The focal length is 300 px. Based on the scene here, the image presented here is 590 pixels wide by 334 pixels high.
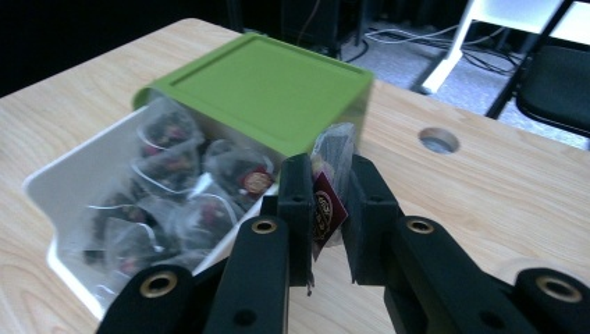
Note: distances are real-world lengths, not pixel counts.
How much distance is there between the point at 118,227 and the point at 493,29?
2144 mm

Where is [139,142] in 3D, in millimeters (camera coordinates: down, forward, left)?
(-18, 221, 114)

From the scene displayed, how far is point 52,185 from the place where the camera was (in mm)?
202

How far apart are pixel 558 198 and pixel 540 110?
0.52m

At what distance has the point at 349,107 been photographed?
0.739ft

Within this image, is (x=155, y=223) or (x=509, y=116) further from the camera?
(x=509, y=116)

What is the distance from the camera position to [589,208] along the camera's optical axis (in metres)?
0.31

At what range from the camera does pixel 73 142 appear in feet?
1.23

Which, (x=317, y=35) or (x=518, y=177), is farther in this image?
(x=317, y=35)

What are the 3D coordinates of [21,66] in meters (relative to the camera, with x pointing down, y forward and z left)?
(-0.222, 0.663, 0.601)

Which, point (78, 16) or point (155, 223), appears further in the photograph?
point (78, 16)

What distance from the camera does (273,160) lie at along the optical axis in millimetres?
198

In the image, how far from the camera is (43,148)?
0.37 m

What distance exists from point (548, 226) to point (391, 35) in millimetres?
1848

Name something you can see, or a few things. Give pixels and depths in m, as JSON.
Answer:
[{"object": "open drawer", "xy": [53, 184], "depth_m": 0.202}, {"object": "green box", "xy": [265, 89], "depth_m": 0.236}]

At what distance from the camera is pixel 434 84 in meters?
1.48

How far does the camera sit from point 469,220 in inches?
11.86

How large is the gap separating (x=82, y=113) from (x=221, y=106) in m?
0.31
